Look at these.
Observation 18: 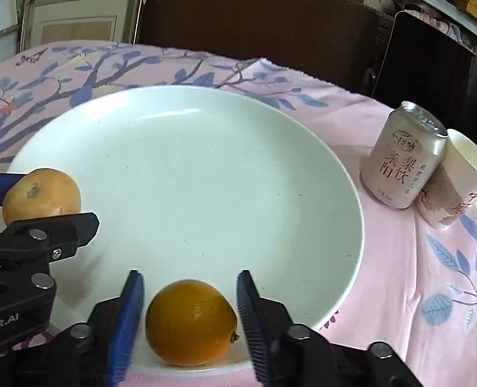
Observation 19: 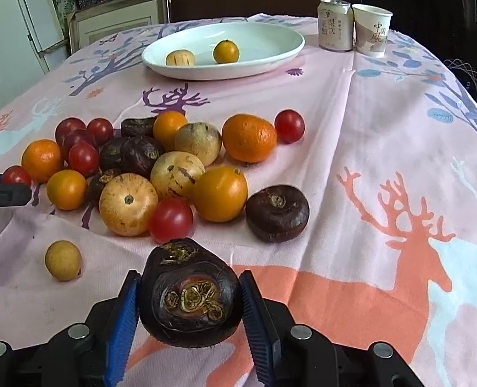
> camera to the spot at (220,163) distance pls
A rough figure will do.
approx. 10 inches
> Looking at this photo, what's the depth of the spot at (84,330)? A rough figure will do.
approx. 3 inches
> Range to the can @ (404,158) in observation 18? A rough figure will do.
approx. 9 inches
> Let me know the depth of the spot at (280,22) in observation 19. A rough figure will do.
approx. 22 inches
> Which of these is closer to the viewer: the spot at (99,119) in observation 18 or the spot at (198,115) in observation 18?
the spot at (99,119) in observation 18
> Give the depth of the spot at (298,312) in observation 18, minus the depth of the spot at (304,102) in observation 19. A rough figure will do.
-7 inches
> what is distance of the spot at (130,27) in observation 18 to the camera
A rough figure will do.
approx. 34 inches
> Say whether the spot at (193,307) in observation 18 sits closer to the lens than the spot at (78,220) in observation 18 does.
yes
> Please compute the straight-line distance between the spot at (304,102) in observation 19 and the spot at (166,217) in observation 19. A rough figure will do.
approx. 8 inches
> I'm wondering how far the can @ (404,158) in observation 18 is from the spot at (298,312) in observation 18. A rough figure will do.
approx. 7 inches
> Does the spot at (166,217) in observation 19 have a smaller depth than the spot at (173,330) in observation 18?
no
